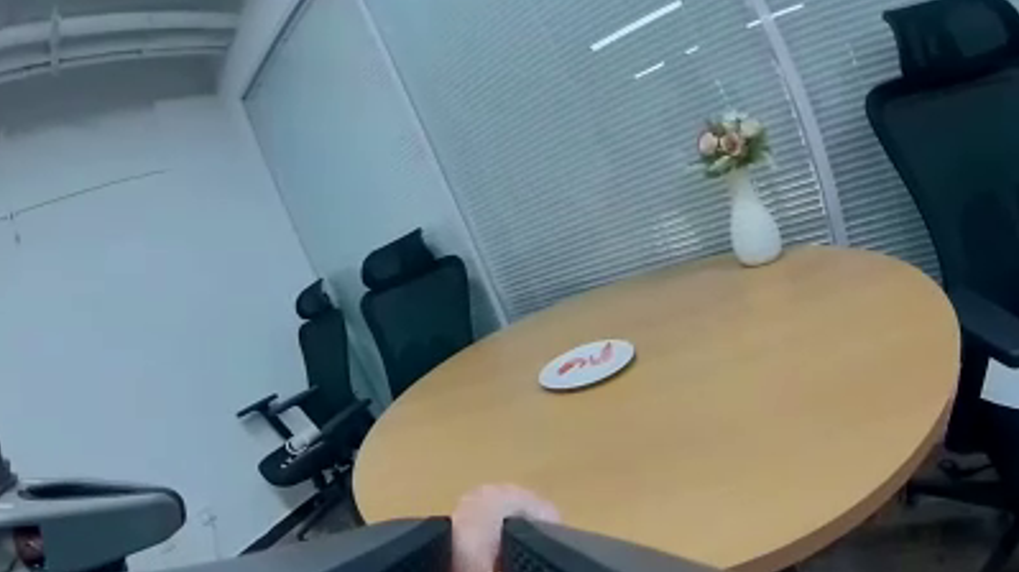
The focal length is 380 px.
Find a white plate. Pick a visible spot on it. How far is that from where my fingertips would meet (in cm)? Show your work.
Where the fingertips would meet: at (453, 512), depth ≈ 10.7 cm
White plate: at (593, 361), depth ≈ 59.0 cm
Ahead = object depth - fingertip depth = 59.0 - 10.7 = 48.3 cm
Right of the fingertips ≈ 19.0 cm
Down from the fingertips ≈ -0.6 cm
Straight-line distance = √(ahead² + right² + down²) = √(48.3² + 19.0² + (-0.6)²) = 51.9 cm
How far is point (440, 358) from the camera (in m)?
1.447
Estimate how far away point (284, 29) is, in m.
1.466
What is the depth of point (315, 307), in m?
1.943
